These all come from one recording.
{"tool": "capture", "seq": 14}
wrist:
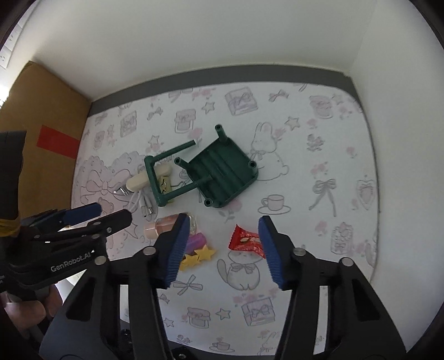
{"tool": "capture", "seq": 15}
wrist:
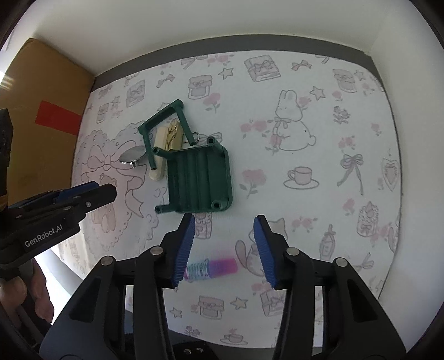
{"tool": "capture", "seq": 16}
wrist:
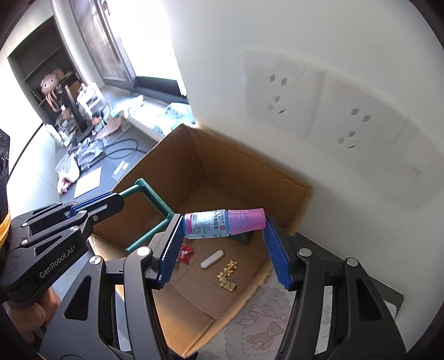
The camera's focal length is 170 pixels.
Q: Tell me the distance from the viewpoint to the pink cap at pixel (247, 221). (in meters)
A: 0.102 m
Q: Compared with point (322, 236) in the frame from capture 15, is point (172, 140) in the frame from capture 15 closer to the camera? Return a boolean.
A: False
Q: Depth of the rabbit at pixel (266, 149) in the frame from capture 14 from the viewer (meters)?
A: 0.185 m
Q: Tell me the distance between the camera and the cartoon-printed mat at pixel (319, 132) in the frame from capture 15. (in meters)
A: 0.146 m
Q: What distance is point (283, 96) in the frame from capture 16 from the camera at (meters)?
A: 0.142 m
